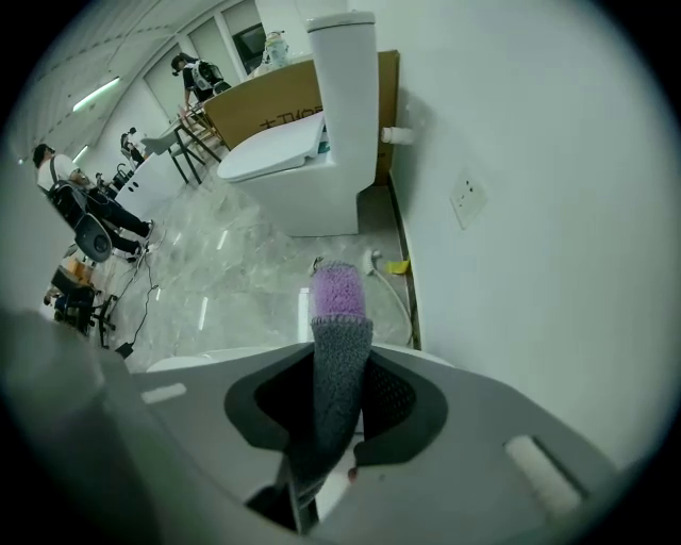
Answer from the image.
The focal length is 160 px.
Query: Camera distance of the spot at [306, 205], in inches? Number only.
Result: 22.2
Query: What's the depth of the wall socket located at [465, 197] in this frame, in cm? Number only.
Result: 23.2
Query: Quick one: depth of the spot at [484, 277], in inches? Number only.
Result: 8.0
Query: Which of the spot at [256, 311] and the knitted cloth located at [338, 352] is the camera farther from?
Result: spot at [256, 311]
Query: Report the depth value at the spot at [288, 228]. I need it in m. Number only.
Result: 0.724
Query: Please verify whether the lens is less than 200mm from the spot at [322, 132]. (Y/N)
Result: N.
